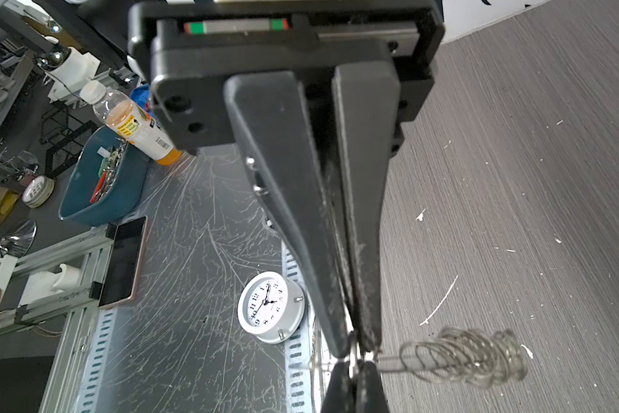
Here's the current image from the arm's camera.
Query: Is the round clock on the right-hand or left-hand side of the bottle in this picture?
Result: Right
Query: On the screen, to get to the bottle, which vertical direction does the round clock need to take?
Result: Up
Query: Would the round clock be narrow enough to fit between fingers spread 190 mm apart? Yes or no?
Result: Yes
